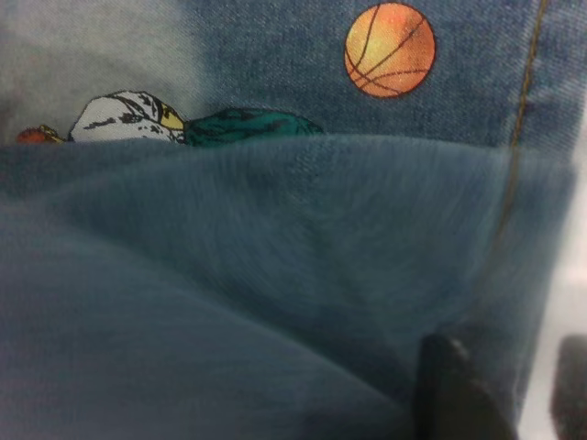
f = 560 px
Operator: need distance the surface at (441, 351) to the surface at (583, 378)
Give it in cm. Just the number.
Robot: 3
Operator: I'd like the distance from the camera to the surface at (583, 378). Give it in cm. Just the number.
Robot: 11
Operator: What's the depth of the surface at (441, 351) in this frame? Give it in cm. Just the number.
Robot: 11
